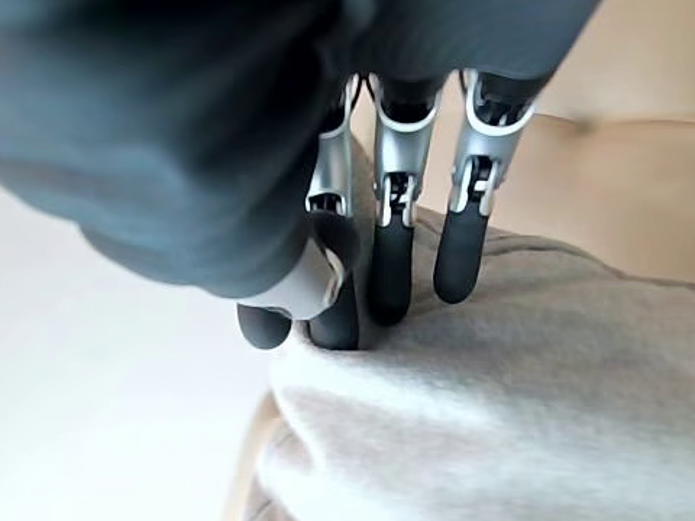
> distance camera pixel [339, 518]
139 mm
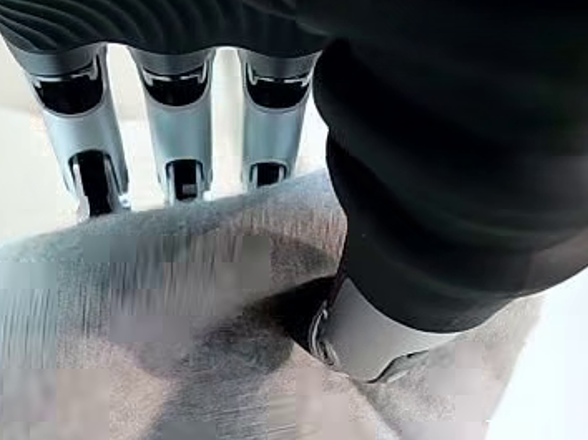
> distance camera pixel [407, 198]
68 mm
